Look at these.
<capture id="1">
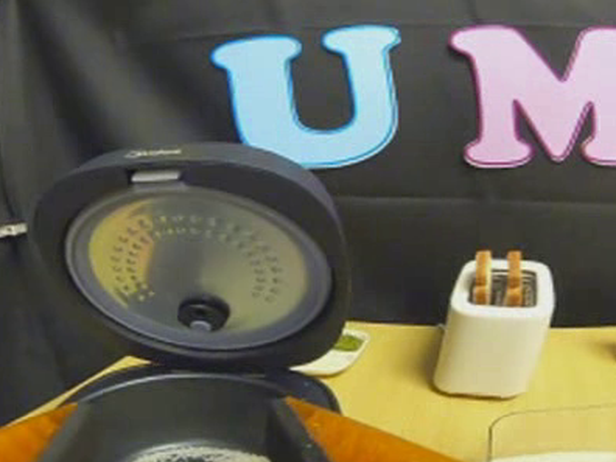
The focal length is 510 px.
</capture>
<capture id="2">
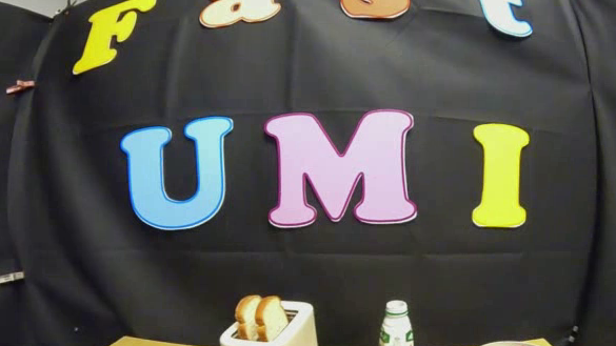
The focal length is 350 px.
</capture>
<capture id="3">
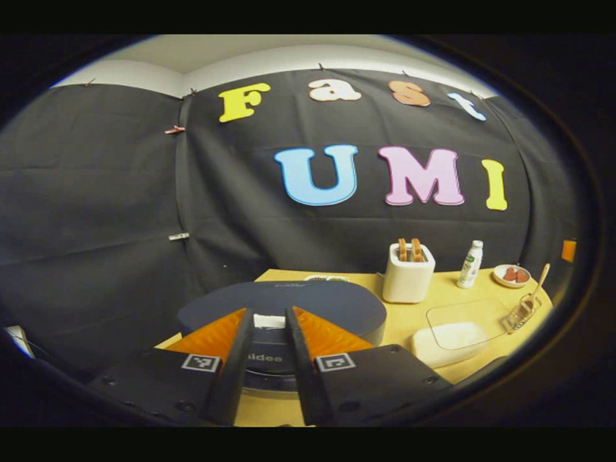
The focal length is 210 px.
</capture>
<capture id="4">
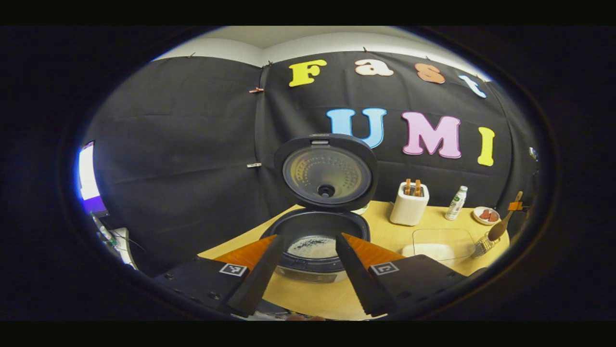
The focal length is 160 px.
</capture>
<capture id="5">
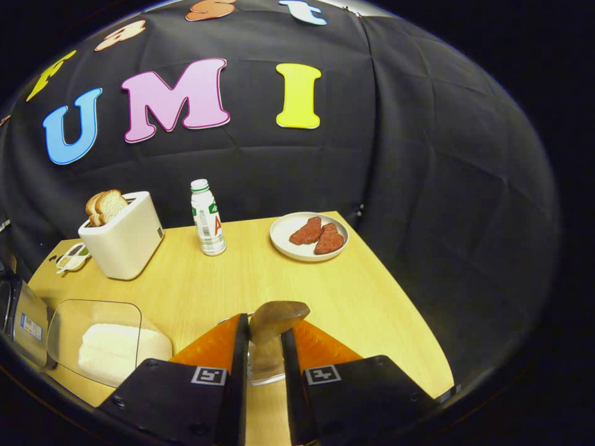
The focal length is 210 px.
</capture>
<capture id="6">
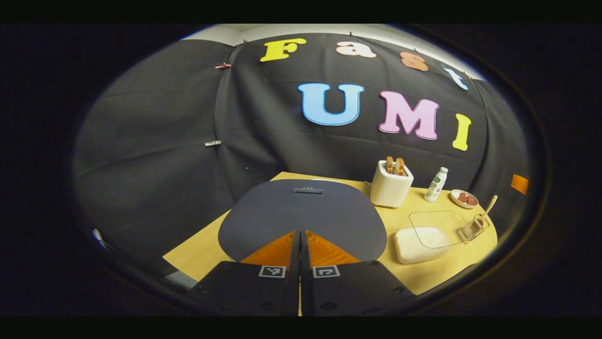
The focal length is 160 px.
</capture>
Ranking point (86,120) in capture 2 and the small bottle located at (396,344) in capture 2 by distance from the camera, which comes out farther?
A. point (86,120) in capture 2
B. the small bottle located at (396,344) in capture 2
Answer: A.
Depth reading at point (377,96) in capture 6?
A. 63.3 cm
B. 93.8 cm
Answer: A.
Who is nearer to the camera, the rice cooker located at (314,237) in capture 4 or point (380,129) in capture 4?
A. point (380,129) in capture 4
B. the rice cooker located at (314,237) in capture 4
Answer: B.
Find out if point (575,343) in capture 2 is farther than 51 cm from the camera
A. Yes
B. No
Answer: A.
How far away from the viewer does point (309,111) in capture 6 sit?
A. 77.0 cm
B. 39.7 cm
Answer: A.
